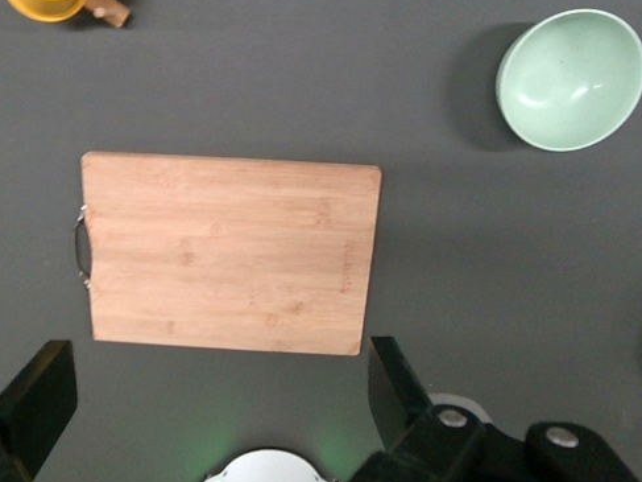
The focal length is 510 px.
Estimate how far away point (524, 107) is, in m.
0.534
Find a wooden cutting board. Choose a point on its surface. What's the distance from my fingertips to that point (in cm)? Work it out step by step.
Where the fingertips would meet: pixel (223, 372), depth ≈ 16.4 cm
Wooden cutting board: pixel (227, 252), depth ≈ 59.5 cm
Ahead = object depth − fingertip depth = 59.5 − 16.4 = 43.1 cm
Right of the fingertips ≈ -2.3 cm
Down from the fingertips ≈ 2.4 cm
Total distance = √(ahead² + right² + down²) = √(43.1² + (-2.3)² + 2.4²) = 43.2 cm
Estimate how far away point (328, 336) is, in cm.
62.2
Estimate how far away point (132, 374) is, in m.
0.661
